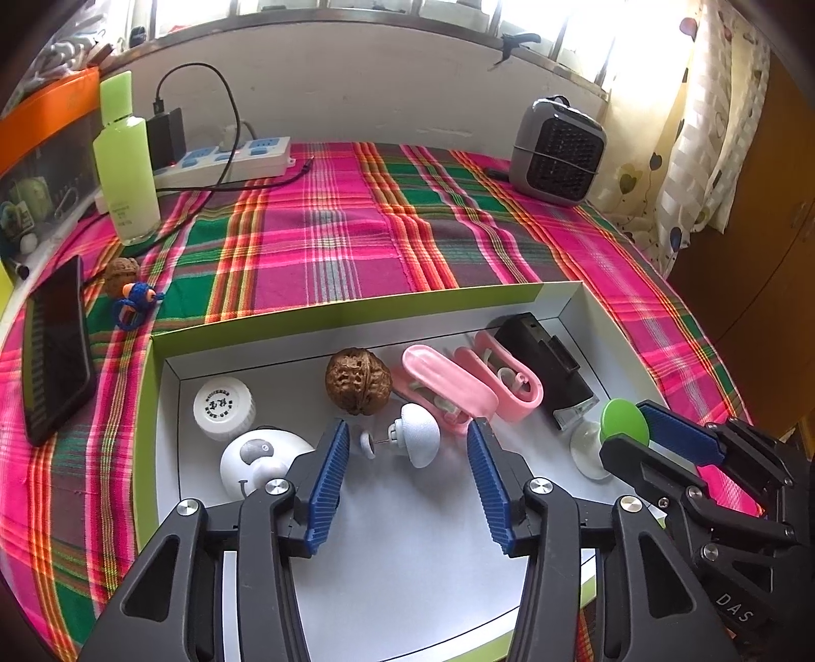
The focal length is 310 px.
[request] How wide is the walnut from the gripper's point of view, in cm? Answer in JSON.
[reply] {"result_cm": 2.8}
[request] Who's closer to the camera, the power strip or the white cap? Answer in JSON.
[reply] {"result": "white cap"}
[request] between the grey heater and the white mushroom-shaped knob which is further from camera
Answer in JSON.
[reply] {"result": "grey heater"}
